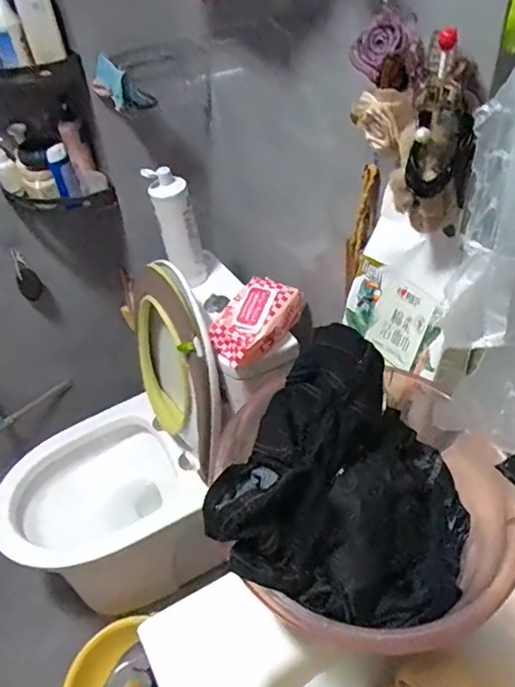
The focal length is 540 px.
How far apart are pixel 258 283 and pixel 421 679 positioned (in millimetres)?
662

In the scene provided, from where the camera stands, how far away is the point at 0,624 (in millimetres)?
1518

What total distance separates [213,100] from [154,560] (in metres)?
1.001

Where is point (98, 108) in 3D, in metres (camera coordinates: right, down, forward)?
(-0.332, -0.490, 1.121)

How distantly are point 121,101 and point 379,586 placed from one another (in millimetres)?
945

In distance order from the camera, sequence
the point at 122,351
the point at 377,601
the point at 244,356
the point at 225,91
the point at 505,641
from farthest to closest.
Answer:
the point at 122,351
the point at 225,91
the point at 244,356
the point at 505,641
the point at 377,601

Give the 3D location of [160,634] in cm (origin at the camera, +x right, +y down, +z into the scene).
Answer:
(-11.0, 32.8, 60.8)

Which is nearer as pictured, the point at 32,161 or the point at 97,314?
the point at 32,161

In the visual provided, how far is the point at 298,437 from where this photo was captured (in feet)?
1.954

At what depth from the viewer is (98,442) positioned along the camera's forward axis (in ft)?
4.428

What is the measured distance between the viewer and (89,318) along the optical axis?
182.7 cm

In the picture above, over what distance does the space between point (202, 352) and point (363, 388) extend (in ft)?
1.358

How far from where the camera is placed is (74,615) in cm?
136.2

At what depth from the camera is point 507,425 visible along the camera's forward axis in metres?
0.457

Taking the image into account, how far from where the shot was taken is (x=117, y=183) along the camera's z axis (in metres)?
1.244

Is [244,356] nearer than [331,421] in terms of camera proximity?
No

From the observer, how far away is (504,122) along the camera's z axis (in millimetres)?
375

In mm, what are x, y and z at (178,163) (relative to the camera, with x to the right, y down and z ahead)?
(-165, -375, 1121)

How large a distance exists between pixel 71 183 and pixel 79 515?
0.795 m

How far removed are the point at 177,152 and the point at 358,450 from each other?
2.528 ft

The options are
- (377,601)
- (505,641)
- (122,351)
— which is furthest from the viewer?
(122,351)

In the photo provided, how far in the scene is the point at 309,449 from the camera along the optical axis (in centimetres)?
58.7
